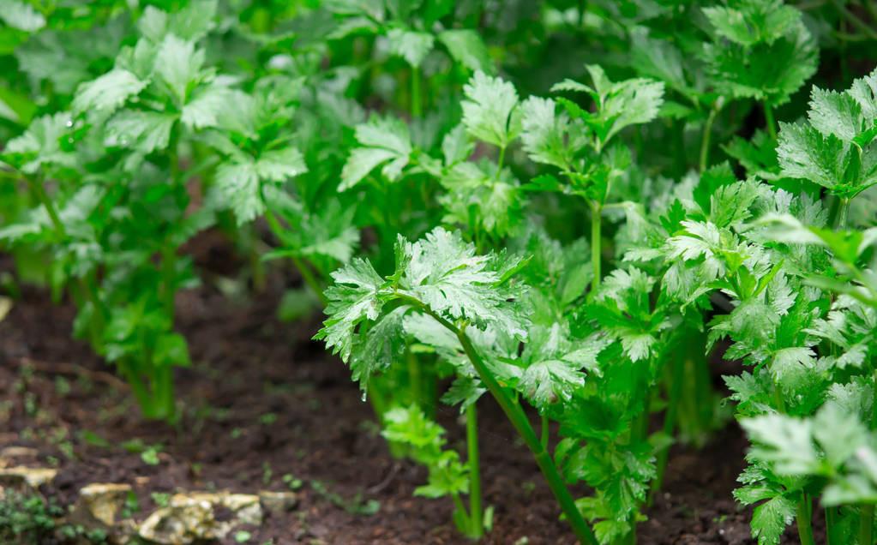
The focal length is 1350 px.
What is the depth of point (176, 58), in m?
1.101
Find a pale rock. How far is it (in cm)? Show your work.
Location: (100, 503)
Edge pixels: (75, 518), (129, 488)
Size in the image = √((129 − 75)² + (518 − 488)²) = 62 px
Actual size ≈ 5.4 cm
Depth = focal length × actual size / size in the image = 1350 × 5.4 / 62 = 117.6 cm
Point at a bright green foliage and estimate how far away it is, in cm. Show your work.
Location: (427, 452)
Edge pixels: (393, 408), (459, 494)
Size in the image = √((459 − 393)² + (494 − 408)²) = 108 px
Actual size ≈ 8.8 cm
Depth = focal length × actual size / size in the image = 1350 × 8.8 / 108 = 110.0 cm
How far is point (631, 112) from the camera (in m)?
1.034
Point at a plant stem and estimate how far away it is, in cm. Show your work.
Location: (82, 281)
Edge pixels: (37, 180), (99, 344)
Size in the image = √((99 − 37)² + (344 − 180)²) = 175 px
Actual size ≈ 16.6 cm
Depth = focal length × actual size / size in the image = 1350 × 16.6 / 175 = 128.1 cm
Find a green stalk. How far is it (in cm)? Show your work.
Location: (669, 424)
Edge pixels: (650, 505), (681, 359)
Size in the image = √((681 − 650)² + (505 − 359)²) = 149 px
Actual size ≈ 12.6 cm
Depth = focal length × actual size / size in the image = 1350 × 12.6 / 149 = 114.2 cm
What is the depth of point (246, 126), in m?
1.128
